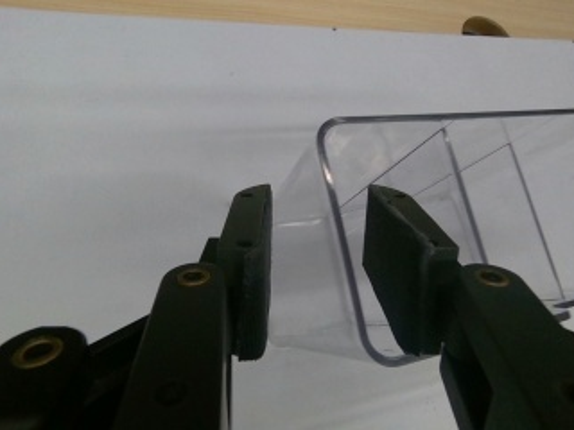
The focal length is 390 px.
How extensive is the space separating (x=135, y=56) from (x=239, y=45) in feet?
0.18

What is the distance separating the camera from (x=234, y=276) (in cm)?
7.8

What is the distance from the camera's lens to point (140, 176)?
18.6 cm

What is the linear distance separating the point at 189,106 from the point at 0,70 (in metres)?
0.09

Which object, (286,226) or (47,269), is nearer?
(47,269)

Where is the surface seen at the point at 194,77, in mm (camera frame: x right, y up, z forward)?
(-49, 73, 208)

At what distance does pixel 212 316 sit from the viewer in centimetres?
6.3

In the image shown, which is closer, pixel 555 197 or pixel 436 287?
pixel 436 287

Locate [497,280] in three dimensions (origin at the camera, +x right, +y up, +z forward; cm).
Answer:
(4.0, -1.3, 7.4)

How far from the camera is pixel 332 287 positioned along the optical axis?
0.20 m

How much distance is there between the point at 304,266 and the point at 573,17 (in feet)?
1.20

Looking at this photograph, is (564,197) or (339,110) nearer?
(339,110)

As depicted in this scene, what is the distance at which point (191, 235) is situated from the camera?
184mm

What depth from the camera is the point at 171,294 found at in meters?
0.07

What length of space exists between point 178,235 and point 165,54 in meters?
0.10

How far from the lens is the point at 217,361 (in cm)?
5.4

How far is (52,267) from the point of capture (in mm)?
166
